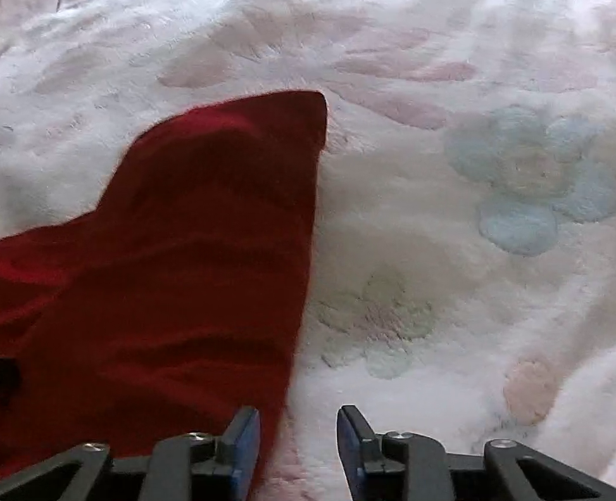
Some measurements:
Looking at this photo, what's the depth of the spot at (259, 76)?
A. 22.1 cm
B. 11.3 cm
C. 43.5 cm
C.
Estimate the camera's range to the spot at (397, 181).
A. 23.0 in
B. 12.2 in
B.
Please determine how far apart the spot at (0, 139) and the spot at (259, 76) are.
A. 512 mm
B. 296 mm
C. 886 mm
B.
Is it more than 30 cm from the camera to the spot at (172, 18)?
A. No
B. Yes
B.
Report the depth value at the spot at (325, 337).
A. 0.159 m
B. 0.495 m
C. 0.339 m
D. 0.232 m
D.
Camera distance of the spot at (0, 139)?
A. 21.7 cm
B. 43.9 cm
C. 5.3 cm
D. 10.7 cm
B.
